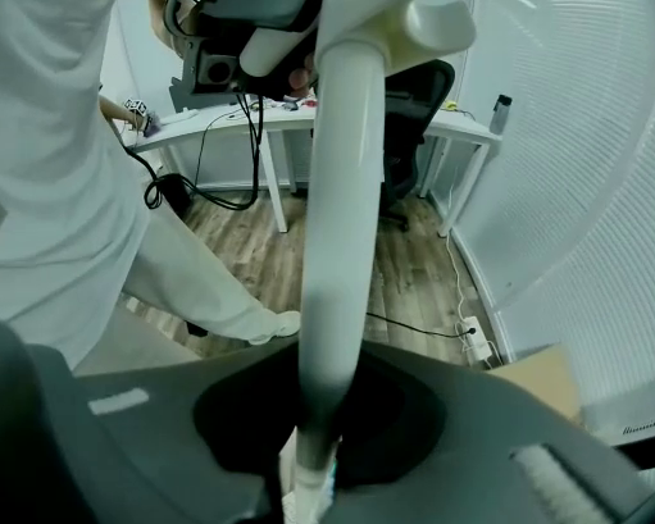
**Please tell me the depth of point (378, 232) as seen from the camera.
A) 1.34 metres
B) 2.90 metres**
A) 1.34 metres

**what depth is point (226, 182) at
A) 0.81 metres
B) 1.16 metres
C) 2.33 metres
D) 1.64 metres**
D) 1.64 metres

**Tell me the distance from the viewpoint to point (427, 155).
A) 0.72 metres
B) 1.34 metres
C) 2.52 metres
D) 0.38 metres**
B) 1.34 metres

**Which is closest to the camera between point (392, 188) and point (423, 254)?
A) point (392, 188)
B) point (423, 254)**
A) point (392, 188)

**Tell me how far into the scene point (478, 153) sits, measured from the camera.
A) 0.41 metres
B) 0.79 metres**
B) 0.79 metres

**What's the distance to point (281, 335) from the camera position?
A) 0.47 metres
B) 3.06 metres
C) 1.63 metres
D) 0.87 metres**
D) 0.87 metres

